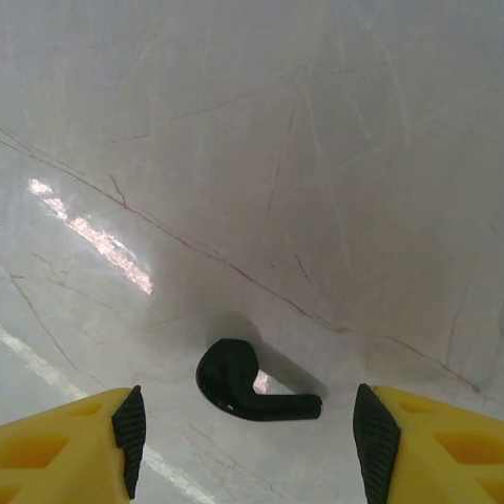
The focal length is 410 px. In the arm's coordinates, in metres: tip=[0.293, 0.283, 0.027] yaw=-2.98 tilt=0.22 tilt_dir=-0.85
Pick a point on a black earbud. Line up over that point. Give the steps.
Black earbud: pixel (237, 380)
Spot straight below the gripper: (252, 387)
Offset right in the image ≈ -0.004 m
Offset up in the image ≈ 0.002 m
Image right, in the arm's axes = (cos(yaw), sin(yaw)) = (cos(-2.98), sin(-2.98)) = (-0.987, -0.161)
Image up, in the arm's axes = (-sin(yaw), cos(yaw)) = (0.161, -0.987)
Move = offset right · image right + offset up · image up = -0.004 · (-0.987, -0.161) + 0.002 · (0.161, -0.987) = (0.004, -0.001) m
Goal = tip + move = (0.293, 0.283) + (0.004, -0.001) = (0.297, 0.282) m
Distance to move = √(0.004² + (-0.001)²) = 0.004 m
Lined up already (within 0.02 m)? 0.004 < 0.02, so yes
